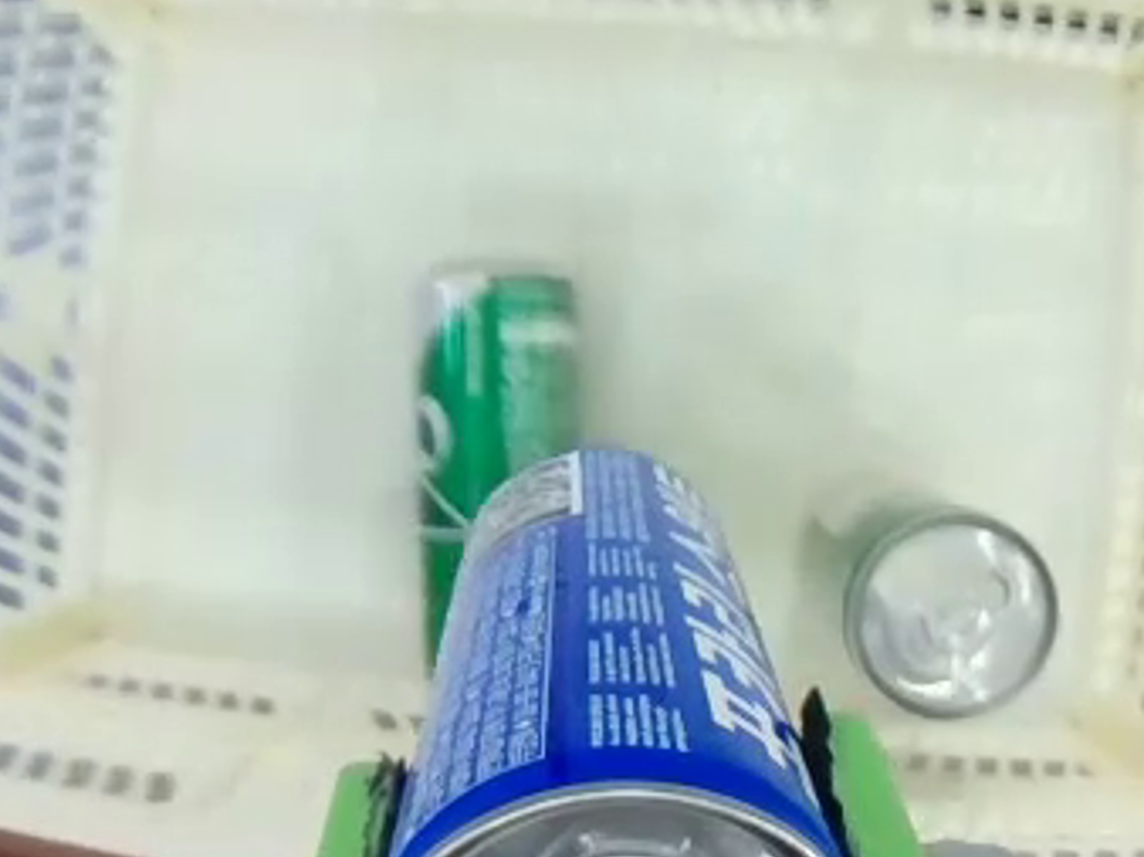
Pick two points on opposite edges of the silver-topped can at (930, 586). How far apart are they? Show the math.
Real size ~ 4.7 cm
Edges: (891, 697), (958, 509)
Size in pixels = sqrt((958 - 891)**2 + (697 - 509)**2) = 200 px
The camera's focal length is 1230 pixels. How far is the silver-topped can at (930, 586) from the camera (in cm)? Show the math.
Distance = focal length * real size / size in pixels = 1230 * 4.7 / 200 = 28.9 cm
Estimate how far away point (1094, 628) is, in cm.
39.0
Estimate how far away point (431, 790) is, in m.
0.111
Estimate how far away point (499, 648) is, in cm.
13.7
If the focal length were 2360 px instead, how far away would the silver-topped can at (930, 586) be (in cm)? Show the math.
Distance = focal length * real size / size in pixels = 2360 * 4.7 / 200 = 55.5 cm
